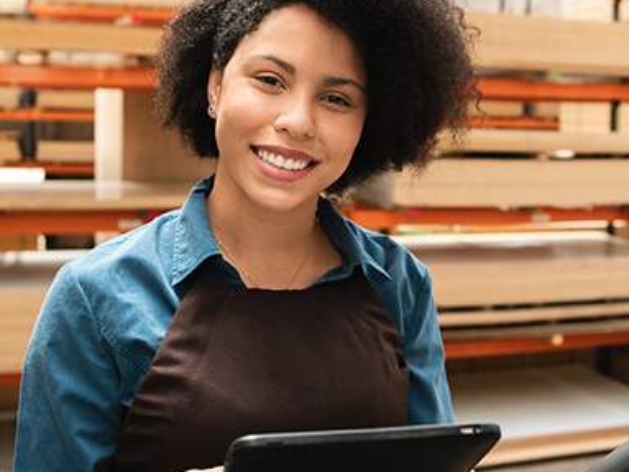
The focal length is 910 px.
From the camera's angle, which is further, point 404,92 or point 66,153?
point 66,153

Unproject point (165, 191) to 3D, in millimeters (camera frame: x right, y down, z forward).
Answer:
(-704, -211, 4410)

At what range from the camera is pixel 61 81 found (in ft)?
13.5

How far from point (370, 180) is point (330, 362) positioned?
1.85 ft

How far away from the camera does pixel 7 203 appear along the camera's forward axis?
159 inches

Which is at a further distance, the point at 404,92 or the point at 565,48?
the point at 565,48

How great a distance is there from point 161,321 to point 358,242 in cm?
39

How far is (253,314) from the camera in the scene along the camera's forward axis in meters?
1.46

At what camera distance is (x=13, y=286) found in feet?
13.6

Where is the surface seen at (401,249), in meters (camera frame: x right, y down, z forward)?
(0.16, 0.02, 1.69)

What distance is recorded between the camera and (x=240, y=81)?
150cm

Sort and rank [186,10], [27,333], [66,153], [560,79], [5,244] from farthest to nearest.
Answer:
1. [66,153]
2. [5,244]
3. [560,79]
4. [27,333]
5. [186,10]

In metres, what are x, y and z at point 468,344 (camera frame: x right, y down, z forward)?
(0.80, 0.56, 4.67)

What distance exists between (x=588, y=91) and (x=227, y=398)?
3.86m

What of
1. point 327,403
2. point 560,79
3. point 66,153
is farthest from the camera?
point 66,153

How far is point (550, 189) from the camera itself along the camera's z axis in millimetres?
4632

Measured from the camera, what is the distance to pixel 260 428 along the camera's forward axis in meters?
1.40

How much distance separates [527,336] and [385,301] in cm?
333

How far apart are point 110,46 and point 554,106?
6094mm

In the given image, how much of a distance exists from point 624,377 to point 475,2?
2622 millimetres

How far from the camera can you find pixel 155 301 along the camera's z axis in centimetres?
143

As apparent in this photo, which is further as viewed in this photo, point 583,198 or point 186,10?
point 583,198

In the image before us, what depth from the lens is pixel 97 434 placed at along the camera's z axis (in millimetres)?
1394
